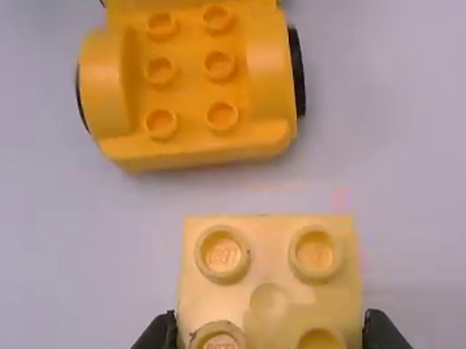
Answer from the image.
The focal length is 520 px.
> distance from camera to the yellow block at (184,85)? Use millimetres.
139
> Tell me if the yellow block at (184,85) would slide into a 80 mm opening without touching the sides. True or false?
true
